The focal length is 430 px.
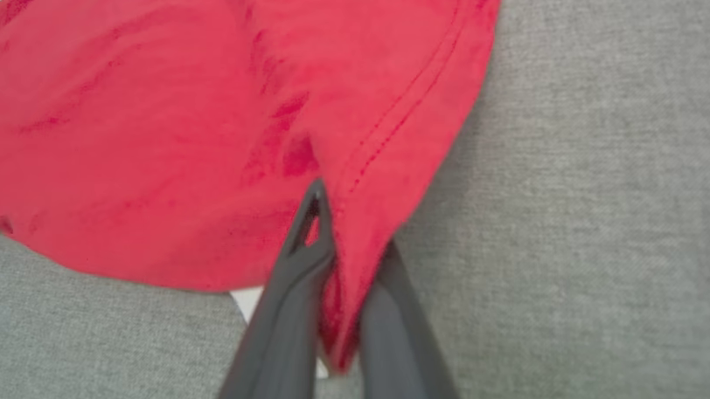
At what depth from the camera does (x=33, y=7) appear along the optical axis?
12.38 inches

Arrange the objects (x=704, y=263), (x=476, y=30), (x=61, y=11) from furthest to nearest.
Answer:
1. (x=61, y=11)
2. (x=476, y=30)
3. (x=704, y=263)

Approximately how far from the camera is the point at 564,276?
116 mm

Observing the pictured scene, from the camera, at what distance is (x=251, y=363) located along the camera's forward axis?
6.4 centimetres

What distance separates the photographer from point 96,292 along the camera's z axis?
0.169 m

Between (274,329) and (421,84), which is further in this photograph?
(421,84)

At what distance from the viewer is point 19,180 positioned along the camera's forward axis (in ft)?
0.664

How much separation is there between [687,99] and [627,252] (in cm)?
5.1

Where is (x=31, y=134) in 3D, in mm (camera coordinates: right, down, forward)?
(-174, -35, 220)

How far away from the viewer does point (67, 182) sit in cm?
19.1

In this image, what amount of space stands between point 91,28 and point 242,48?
0.134m

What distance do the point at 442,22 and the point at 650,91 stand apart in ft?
0.238

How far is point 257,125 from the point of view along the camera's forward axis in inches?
6.58

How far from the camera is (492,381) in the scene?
11.2cm

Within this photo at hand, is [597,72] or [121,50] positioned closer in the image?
[597,72]

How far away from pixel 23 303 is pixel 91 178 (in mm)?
60

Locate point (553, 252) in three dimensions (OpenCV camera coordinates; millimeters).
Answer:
(54, 14, 119)

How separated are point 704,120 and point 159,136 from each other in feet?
0.648

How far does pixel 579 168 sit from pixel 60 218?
20.1 cm

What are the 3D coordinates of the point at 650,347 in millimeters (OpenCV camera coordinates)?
(70, 35, 104)

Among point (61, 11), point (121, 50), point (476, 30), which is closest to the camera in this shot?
point (476, 30)

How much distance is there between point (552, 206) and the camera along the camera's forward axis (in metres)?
0.123

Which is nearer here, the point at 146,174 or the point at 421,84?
the point at 421,84
